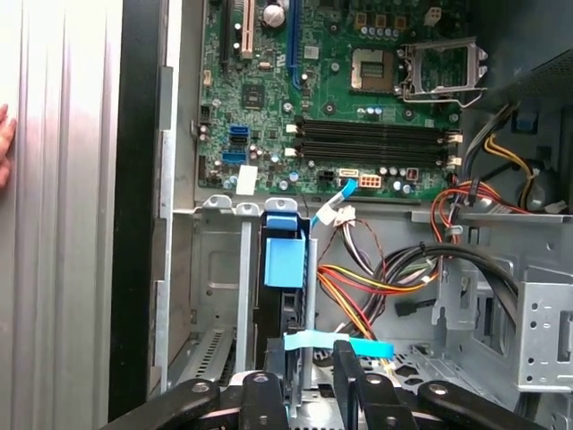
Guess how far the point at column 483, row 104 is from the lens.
Somewhere near 12.8 in.

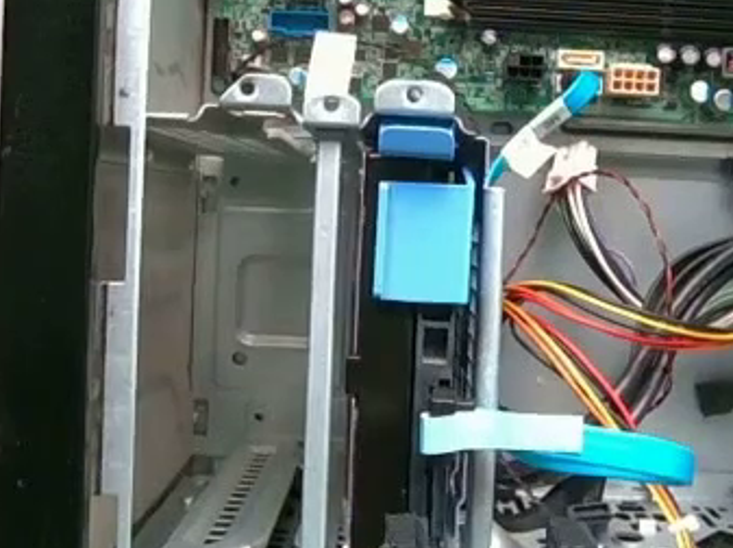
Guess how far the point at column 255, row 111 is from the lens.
Somewhere near 7.8 in.

